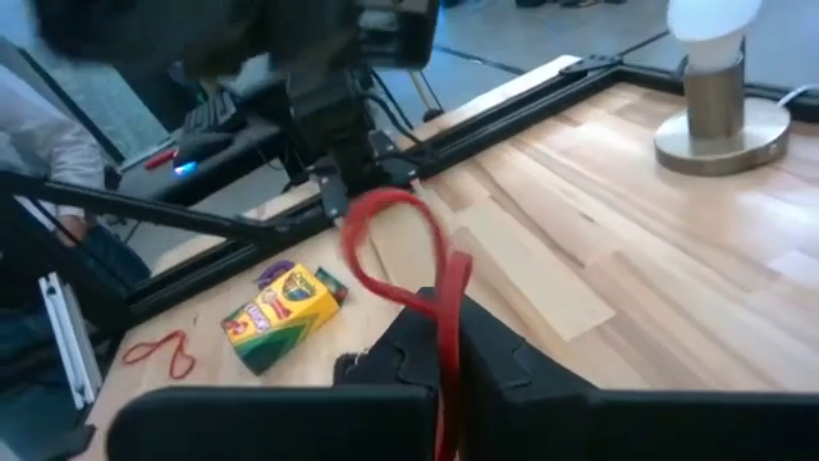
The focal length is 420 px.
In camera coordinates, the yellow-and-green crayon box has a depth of 0.38 metres.
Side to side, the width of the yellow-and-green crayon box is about 0.10 metres.
